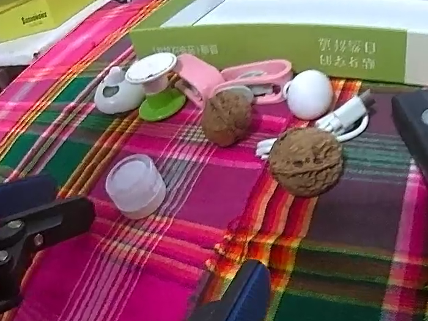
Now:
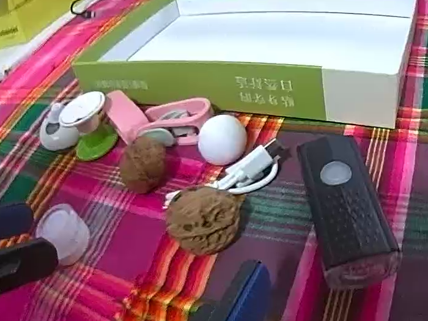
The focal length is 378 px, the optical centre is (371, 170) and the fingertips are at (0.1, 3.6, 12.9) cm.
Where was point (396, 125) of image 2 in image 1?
out of view
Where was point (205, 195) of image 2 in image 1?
[314, 134]
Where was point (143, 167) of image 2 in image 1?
[232, 116]
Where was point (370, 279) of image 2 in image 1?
out of view
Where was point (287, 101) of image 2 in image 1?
[368, 63]
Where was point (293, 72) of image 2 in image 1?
[378, 34]
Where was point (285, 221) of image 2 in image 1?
[382, 166]
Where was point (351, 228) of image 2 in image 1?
out of view
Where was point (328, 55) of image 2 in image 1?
[405, 24]
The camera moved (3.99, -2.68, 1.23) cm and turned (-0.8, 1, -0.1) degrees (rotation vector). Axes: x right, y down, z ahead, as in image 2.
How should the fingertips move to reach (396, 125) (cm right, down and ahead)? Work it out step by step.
Match in image 1: out of view, so can't triangulate
Depth by eye ≈ 20.4 cm
Right of the camera = (x − centre x) × depth / focal length = (396 − 371) × 20.4 / 378 = 1.3 cm
Down from the camera = (y − centre y) × depth / focal length = (125 − 170) × 20.4 / 378 = -2.4 cm
Offset = (right, down, depth) − fingertips = (1.3, -2.4, 20.4) − (0.1, 3.6, 12.9) = (1.2, -6.0, 7.5) cm
Would closing now pinch that exact spot? no
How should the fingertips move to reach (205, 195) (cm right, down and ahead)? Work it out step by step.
Match in image 1: (314, 134)
Lens distortion: too large to triangulate
Depth by eye ≈ 13.8 cm
Right of the camera ≈ -6.5 cm
Down from the camera ≈ 1.0 cm
Offset = (right, down, depth) − fingertips = (-6.5, 1.0, 13.8) − (0.1, 3.6, 12.9) = (-6.6, -2.6, 0.9) cm
Would closing now pinch that exact spot? no
